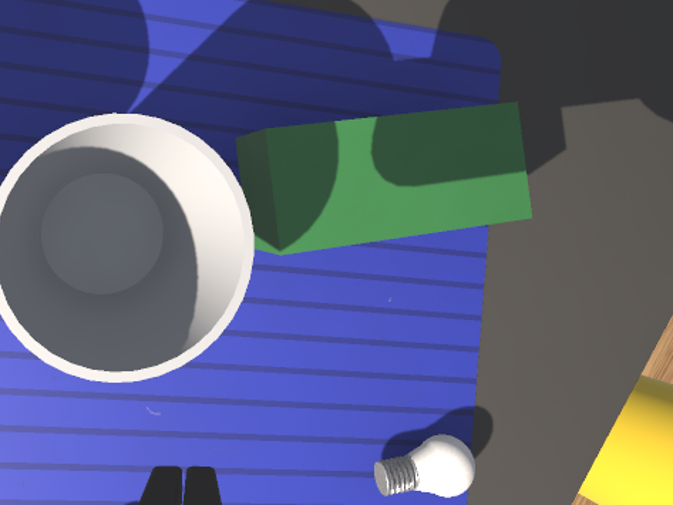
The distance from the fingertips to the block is 16.0 centimeters.
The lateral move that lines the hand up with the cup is 3.7 centimeters to the left.
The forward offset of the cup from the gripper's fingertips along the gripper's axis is 15.1 centimeters.
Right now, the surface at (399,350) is 20.0 centimeters from the gripper tips.
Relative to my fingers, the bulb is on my right.
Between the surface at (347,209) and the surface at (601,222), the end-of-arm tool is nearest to the surface at (347,209).
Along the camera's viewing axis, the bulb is 31.3 centimeters out.
